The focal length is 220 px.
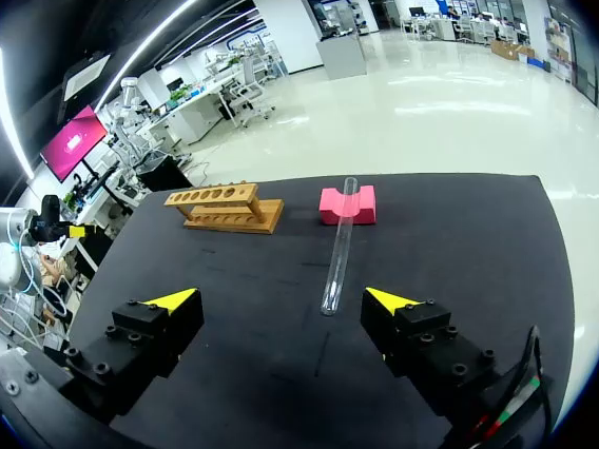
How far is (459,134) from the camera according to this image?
4.878ft

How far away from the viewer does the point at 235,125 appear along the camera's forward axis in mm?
3167

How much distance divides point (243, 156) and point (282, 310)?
2.359 m

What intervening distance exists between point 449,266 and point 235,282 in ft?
1.012

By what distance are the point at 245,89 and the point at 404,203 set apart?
3343 mm

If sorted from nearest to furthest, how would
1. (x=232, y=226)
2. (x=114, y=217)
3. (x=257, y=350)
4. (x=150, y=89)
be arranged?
(x=257, y=350) < (x=232, y=226) < (x=114, y=217) < (x=150, y=89)

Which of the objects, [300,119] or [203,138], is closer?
[300,119]

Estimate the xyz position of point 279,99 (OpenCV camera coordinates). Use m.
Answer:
(-0.306, -2.078, 3.290)

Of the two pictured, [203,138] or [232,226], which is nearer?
[232,226]

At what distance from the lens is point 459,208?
274mm

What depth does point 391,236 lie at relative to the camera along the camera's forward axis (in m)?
0.292

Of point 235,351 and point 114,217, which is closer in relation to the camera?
point 235,351

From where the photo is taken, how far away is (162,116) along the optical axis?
10.220 ft

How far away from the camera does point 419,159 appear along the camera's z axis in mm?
1486

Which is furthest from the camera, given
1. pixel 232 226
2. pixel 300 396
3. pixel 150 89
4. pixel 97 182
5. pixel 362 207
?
pixel 150 89

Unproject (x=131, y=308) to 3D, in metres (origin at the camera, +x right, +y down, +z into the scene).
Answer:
(-0.064, 0.033, 0.063)

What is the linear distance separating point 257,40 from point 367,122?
4.467 m

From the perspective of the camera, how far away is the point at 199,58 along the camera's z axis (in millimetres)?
4658

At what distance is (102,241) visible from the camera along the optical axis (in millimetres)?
1451

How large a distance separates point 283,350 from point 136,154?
132.89 inches

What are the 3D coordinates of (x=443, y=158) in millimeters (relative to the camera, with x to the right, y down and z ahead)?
(1117, -489, 1404)

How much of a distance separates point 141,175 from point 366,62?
162.79 inches

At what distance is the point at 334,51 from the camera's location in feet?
9.007
